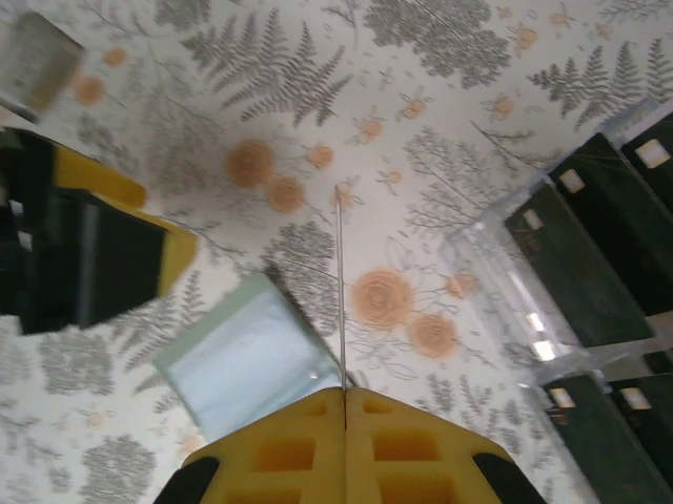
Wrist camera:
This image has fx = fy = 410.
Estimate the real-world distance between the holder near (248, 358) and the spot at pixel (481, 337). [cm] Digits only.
15.6
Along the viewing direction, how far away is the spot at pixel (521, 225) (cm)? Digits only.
23.8
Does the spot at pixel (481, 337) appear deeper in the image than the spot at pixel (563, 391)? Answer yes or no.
Yes
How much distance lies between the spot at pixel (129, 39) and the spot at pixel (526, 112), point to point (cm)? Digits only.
34.6
